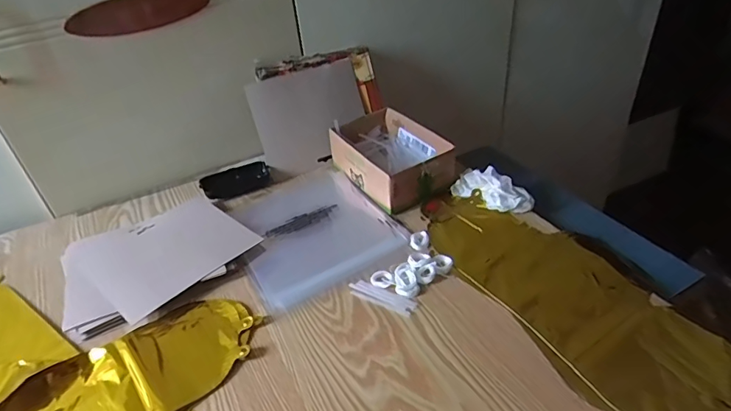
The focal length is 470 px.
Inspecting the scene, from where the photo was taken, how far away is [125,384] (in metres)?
0.49

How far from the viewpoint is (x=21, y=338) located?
55.4 cm

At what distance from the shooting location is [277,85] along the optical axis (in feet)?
2.58

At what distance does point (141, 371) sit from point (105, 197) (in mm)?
444

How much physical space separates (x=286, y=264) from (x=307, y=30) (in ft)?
2.42

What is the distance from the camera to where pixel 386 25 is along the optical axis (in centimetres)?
106.4

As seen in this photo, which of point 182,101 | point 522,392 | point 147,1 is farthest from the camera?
point 182,101

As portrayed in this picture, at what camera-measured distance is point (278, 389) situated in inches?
18.88

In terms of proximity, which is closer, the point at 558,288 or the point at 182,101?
the point at 558,288

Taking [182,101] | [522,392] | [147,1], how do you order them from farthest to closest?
[182,101]
[147,1]
[522,392]

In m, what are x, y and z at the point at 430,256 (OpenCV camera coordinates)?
(0.084, 0.066, 0.601)

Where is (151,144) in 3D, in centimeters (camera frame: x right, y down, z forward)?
(-40.7, -11.5, 88.4)

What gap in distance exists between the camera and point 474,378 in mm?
475

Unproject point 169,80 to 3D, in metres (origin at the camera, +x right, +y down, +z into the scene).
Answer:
(-0.359, -0.229, 0.854)

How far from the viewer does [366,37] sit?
3.629ft

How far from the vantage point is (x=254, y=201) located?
2.488 feet

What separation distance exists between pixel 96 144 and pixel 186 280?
1.321 ft

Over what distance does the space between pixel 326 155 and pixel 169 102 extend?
0.32 meters

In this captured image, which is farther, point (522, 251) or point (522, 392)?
point (522, 251)

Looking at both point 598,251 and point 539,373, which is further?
point 598,251

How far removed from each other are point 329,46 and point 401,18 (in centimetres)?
21.4

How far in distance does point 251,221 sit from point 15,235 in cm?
37.4

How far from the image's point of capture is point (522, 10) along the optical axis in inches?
43.72
